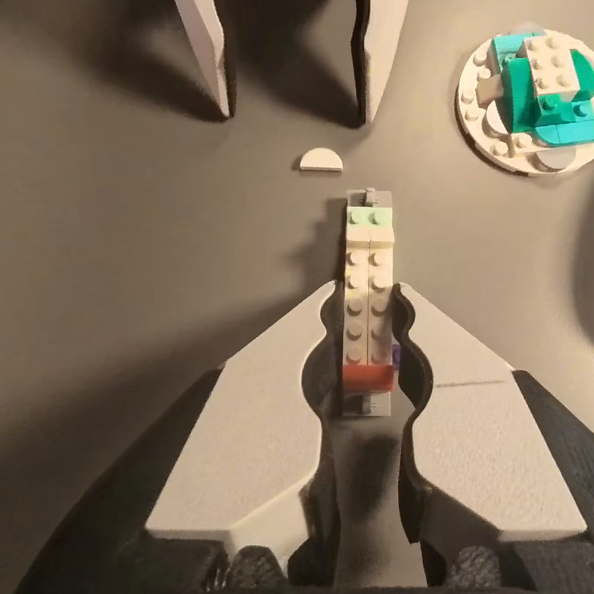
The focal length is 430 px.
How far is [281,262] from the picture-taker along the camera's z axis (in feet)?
0.528

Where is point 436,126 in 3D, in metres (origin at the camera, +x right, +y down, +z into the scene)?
(0.057, -0.067, 0.167)

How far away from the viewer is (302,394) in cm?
8.9

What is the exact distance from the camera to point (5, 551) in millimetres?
148

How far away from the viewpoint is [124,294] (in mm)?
165

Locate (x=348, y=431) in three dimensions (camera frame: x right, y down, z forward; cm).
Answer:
(1.9, 4.6, 14.3)

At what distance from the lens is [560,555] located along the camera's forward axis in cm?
5.3

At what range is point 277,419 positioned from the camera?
0.084m

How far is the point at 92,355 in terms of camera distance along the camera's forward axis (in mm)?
161

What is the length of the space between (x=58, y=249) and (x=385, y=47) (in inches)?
5.33

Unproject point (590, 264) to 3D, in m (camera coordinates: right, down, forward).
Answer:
(0.111, -0.012, 0.146)

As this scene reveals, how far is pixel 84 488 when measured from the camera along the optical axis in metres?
0.150

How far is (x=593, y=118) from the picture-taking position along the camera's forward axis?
149 millimetres
